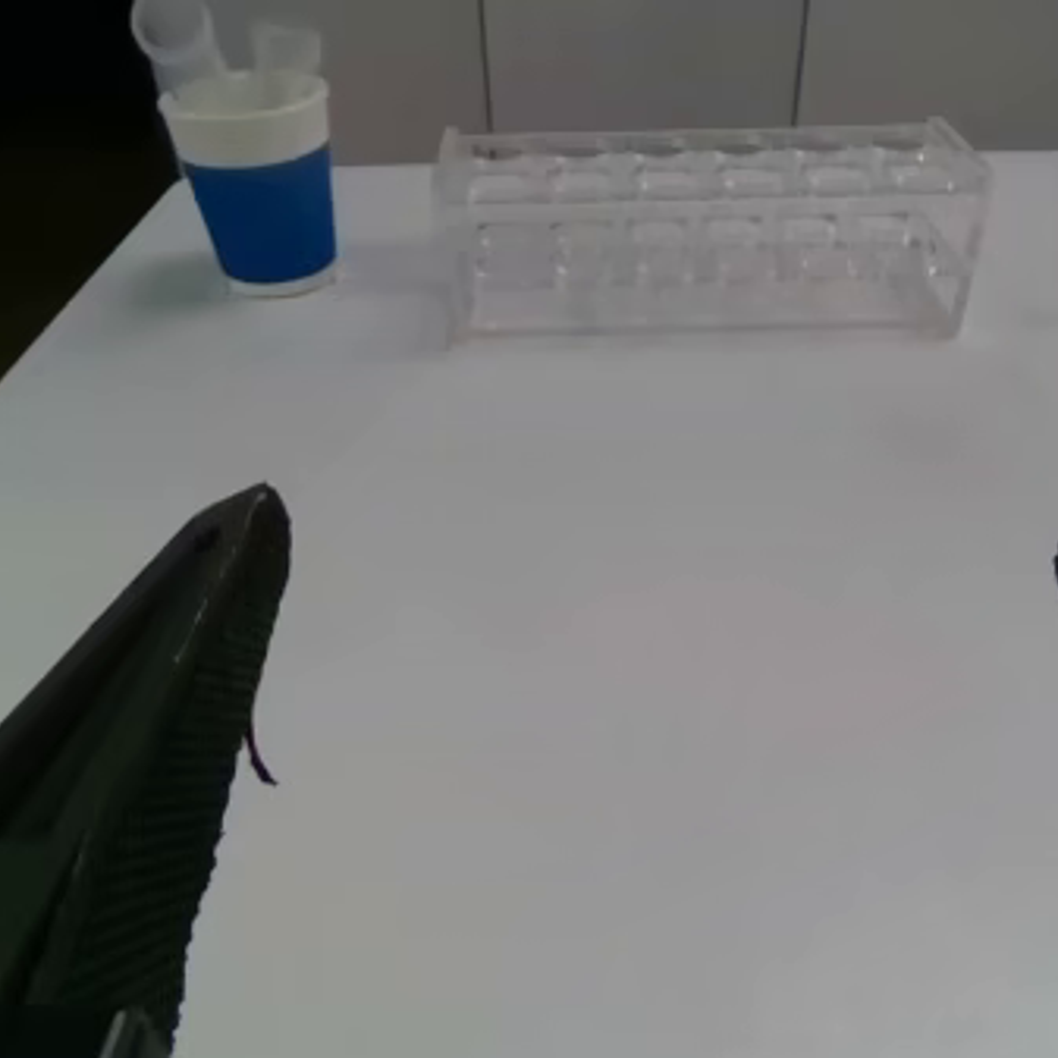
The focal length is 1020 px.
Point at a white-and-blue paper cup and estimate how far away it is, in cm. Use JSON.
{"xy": [252, 152], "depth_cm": 46.0}
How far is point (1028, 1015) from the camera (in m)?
0.227
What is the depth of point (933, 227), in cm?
44.4
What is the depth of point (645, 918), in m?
0.247
